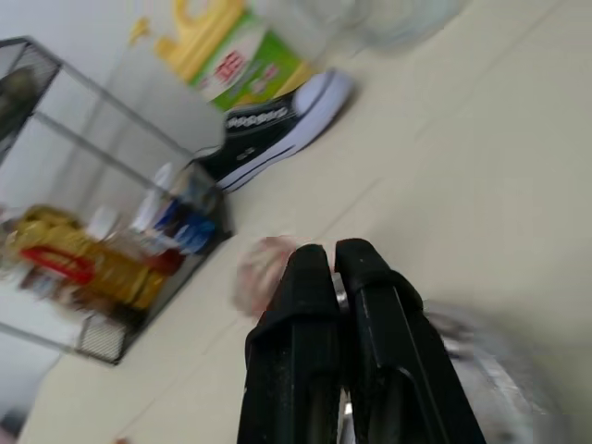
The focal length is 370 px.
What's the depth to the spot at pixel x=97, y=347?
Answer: About 55.9 centimetres.
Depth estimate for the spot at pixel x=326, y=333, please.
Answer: Its depth is about 6.0 centimetres.
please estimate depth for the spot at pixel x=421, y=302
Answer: Estimated at 7.1 centimetres.
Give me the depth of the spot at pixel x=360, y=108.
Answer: I'd estimate 45.4 centimetres.
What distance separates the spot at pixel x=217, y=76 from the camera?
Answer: Close to 52.8 centimetres.
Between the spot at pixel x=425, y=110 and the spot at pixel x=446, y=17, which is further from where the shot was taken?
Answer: The spot at pixel x=446, y=17 is further.
